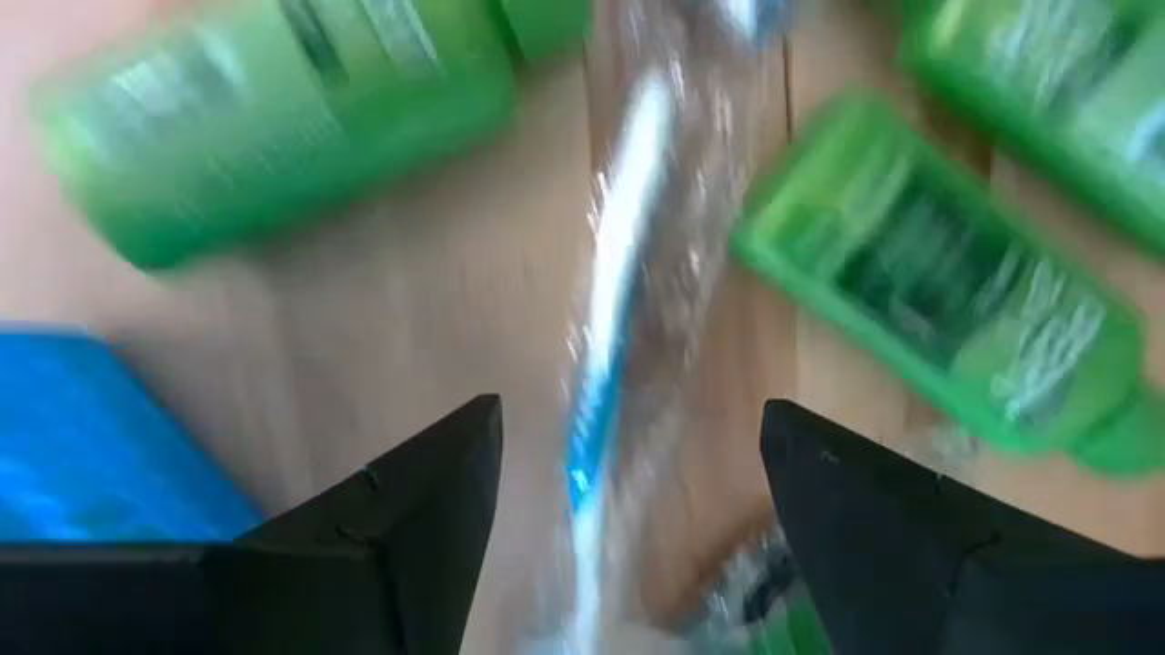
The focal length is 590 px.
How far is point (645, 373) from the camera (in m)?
0.13
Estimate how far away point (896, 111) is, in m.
0.12
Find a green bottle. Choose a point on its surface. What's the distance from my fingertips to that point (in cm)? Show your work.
Where the fingertips would meet: at (640, 435), depth ≈ 11.0 cm
Green bottle: at (876, 230), depth ≈ 10.5 cm
Forward = object depth - fingertip depth = 10.5 - 11.0 = -0.5 cm
Right of the fingertips ≈ 4.2 cm
Down from the fingertips ≈ -3.7 cm
Total distance = √(forward² + right² + down²) = √((-0.5)² + 4.2² + (-3.7)²) = 5.6 cm
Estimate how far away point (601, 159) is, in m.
0.12
